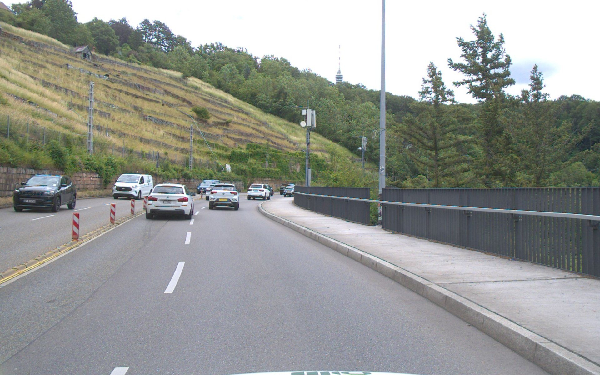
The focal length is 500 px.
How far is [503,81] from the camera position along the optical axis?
827 inches

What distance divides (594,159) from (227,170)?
6669cm

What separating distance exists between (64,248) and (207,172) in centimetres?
6082

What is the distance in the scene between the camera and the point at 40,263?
9446mm

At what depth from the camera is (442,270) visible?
8.24 metres

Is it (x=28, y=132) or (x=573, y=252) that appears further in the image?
(x=28, y=132)

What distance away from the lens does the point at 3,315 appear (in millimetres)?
6018

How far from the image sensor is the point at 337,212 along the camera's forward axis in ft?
74.0

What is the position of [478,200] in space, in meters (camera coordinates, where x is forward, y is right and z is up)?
(11.07, 3.81, -0.33)

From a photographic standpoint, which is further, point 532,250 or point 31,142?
point 31,142

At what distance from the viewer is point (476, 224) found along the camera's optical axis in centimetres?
1123

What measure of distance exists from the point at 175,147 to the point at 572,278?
71161 millimetres

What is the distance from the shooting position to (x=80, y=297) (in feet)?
22.9

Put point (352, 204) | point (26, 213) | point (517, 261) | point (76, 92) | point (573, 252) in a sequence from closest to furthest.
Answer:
point (573, 252) → point (517, 261) → point (352, 204) → point (26, 213) → point (76, 92)

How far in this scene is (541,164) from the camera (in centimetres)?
1755

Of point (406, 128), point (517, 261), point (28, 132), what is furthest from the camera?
point (28, 132)

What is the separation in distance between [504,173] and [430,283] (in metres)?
19.2

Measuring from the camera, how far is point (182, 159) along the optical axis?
219ft

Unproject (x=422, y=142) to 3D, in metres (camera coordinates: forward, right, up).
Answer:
(30.72, 7.18, 2.45)

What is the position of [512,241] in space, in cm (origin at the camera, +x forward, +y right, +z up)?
(984, 404, -105)

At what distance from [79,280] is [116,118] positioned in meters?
71.6

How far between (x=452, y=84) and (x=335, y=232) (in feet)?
46.2
